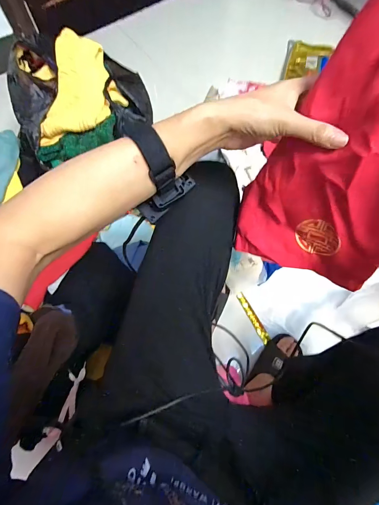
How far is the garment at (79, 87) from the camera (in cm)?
62.7
